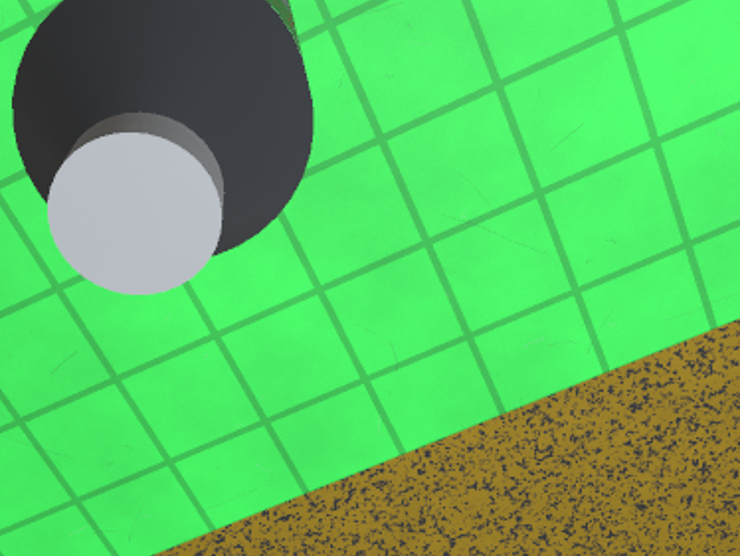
Question: From the camera's point of view, is the bottle at (183, 70) or point (398, 80) farther away?
Answer: Point (398, 80)

Question: Depth to point (236, 153), please. Answer in m.
Answer: Roughly 0.185 m

Question: Which is the more faraway one, point (501, 238) or point (177, 226)?
Answer: Point (501, 238)

Question: What is the distance between the camera and point (683, 394), in m?
Answer: Roughly 1.393 m

Question: Not the pixel distance, the real one: how far is point (446, 127) from the bottle at (183, 70), in m?
Answer: Roughly 0.193 m

Question: Guess how far point (521, 50) is from the lens. Answer in m.
Answer: Roughly 0.353 m

Question: Give the 3D distance separating point (236, 153) and point (177, 226). Answer in m.
Answer: Roughly 0.030 m

Question: What's the camera depth reading for point (446, 127), in m?
Answer: Roughly 0.362 m

